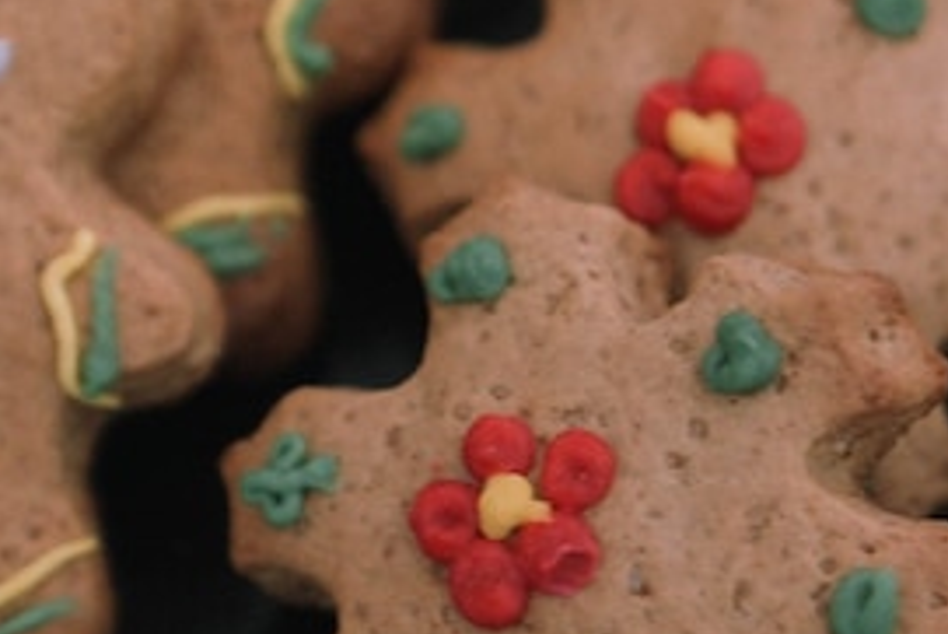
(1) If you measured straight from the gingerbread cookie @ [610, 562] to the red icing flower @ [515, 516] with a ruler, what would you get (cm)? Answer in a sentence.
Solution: In the real scene, the gingerbread cookie @ [610, 562] and the red icing flower @ [515, 516] are separated by 1.0 centimetres, point to point.
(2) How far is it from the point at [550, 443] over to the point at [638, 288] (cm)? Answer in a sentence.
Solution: Going straight from the point at [550, 443] to the point at [638, 288] covers 1.8 centimetres.
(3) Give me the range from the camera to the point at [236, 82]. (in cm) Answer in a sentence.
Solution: The point at [236, 82] lies at roughly 37.0 centimetres from the camera.
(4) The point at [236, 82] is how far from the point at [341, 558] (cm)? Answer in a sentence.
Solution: In the real scene, the point at [341, 558] and the point at [236, 82] are separated by 5.5 centimetres, point to point.
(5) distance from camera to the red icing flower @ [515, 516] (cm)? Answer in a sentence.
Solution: From the viewpoint of this photo, the red icing flower @ [515, 516] is 33.5 centimetres away.
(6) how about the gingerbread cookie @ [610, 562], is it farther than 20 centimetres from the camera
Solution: Yes.
